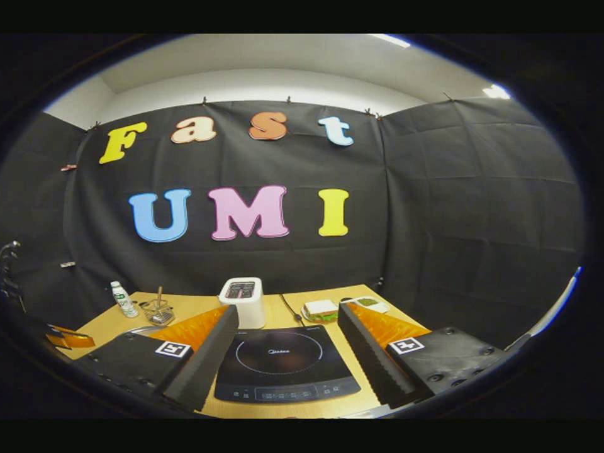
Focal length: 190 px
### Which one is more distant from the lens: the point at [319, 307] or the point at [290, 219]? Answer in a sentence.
Of the point at [319, 307] and the point at [290, 219], the one farther from the camera is the point at [290, 219].

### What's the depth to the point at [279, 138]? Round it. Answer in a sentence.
Along the camera's viewing axis, the point at [279, 138] is 32 inches out.

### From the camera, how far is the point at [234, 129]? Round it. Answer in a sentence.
The estimated depth of the point at [234, 129] from the camera is 30 inches.

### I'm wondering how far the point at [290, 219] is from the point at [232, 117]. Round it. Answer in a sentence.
The real-world distance between the point at [232, 117] and the point at [290, 219] is approximately 26 inches.

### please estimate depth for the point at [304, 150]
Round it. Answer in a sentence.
Seen from the camera, the point at [304, 150] lies at a depth of 33 inches.

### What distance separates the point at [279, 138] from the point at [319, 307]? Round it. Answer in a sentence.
A straight line from the point at [279, 138] to the point at [319, 307] would be 33 inches long.

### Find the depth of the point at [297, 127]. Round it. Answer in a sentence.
In camera coordinates, the point at [297, 127] has a depth of 33 inches.

